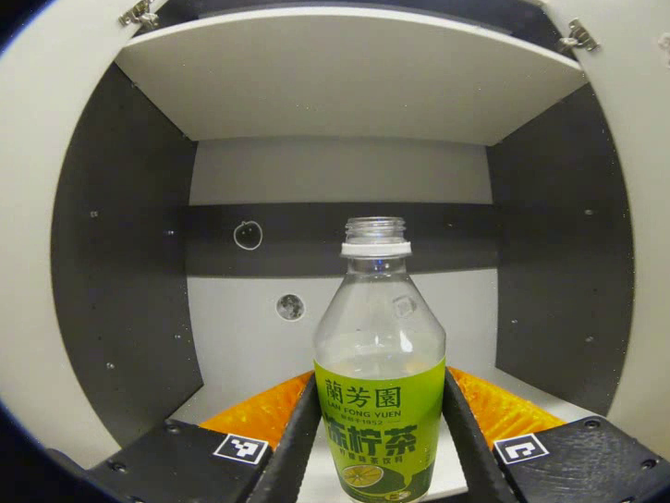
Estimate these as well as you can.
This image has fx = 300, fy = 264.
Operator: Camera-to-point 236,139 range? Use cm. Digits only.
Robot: 38.8
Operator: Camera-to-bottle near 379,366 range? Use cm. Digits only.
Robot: 10.7
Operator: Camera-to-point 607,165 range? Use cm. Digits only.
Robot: 17.9
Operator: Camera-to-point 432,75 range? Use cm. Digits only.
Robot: 23.9
